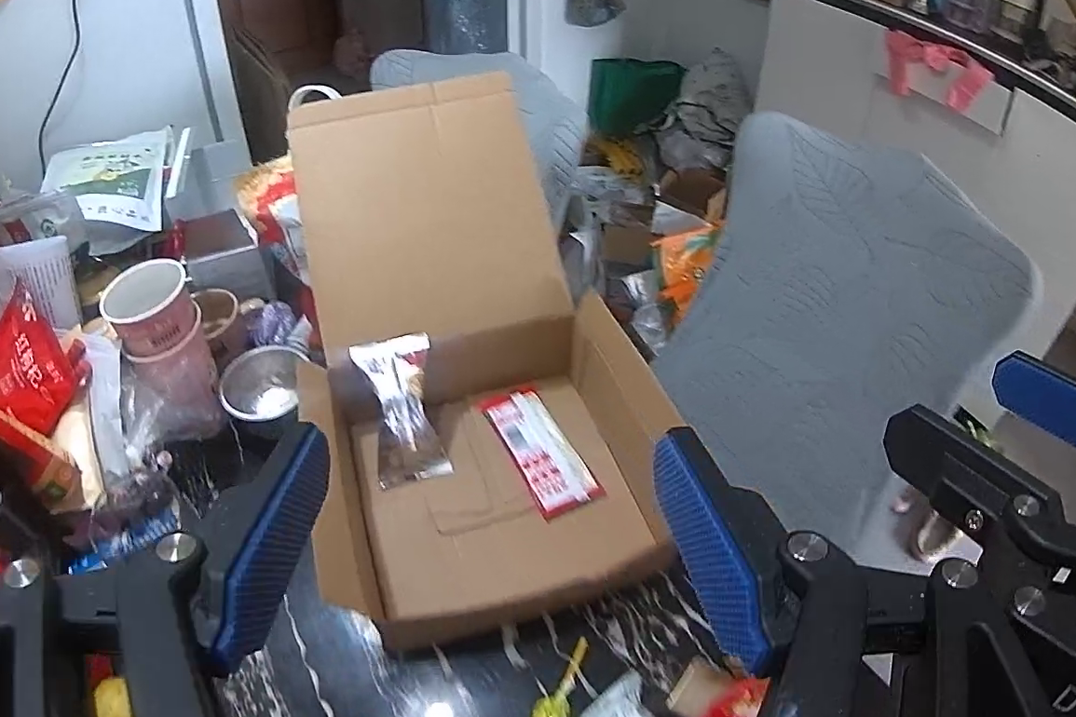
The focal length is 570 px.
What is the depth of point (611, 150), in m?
2.26
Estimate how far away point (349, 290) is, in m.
0.49
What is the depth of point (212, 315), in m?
0.58
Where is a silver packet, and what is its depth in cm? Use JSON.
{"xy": [400, 411], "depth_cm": 45.9}
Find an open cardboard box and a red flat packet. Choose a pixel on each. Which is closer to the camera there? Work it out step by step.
Open cardboard box: pixel (536, 545), depth ≈ 42.9 cm
Red flat packet: pixel (543, 464), depth ≈ 48.0 cm
Comparison: 42.9 < 48.0
Answer: open cardboard box
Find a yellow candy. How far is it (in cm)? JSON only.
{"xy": [553, 709], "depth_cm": 30.6}
